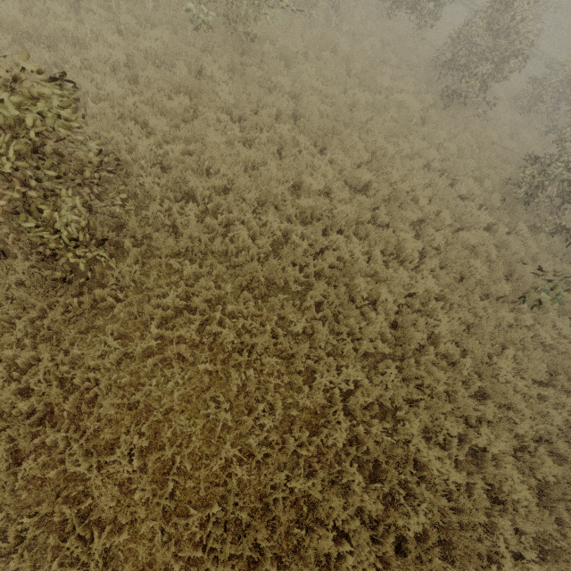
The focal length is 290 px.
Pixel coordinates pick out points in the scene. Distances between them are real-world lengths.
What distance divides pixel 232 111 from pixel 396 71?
8.34 metres

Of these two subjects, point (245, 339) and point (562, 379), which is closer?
point (245, 339)

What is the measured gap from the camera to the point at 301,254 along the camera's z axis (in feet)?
22.2

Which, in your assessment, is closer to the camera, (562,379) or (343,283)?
(343,283)

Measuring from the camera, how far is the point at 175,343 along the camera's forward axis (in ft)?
18.1

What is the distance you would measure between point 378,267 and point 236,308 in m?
3.94

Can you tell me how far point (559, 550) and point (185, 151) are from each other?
12.2m

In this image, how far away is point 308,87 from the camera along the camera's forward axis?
988 cm

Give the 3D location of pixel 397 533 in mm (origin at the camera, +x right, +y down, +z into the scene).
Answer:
(2140, 4749, 5457)

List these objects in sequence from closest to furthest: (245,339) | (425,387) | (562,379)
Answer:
(245,339), (425,387), (562,379)

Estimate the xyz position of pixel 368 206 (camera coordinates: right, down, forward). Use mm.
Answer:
(2340, -2238, 8094)

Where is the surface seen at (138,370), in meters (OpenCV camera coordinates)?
(-2.69, 1.56, 5.23)

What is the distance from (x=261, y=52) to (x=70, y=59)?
19.5ft

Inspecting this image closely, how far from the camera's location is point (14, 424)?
4.43 meters

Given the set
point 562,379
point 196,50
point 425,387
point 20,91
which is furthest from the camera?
point 196,50

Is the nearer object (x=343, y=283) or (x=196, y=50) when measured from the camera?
(x=343, y=283)

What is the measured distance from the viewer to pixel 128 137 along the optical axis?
22.8 ft

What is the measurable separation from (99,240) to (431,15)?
49.1ft

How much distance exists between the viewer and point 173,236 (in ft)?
20.5

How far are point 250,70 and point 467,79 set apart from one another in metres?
8.91

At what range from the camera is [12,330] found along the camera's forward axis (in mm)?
4691

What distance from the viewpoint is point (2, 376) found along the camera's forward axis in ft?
15.0

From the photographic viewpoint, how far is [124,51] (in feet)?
26.4
